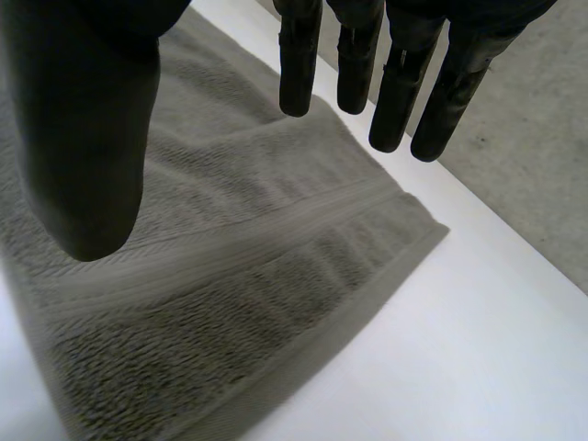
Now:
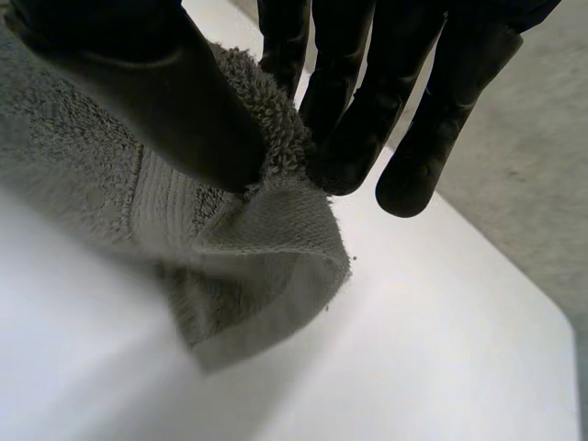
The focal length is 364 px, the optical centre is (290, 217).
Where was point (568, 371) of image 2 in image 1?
out of view
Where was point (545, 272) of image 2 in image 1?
out of view
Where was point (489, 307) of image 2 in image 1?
out of view
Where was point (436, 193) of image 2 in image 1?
[510, 227]
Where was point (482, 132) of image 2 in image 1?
[565, 165]
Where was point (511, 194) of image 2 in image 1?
out of view
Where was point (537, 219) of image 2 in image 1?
out of view
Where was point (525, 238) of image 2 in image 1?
out of view
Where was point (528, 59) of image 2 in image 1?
out of view
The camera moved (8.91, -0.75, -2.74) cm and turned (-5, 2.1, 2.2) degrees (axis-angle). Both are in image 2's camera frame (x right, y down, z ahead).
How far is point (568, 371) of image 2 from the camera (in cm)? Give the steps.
In image 1: out of view, so can't triangulate
Estimated depth ≈ 48.6 cm
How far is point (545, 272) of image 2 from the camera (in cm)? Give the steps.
In image 1: out of view, so can't triangulate
Estimated depth ≈ 60.7 cm
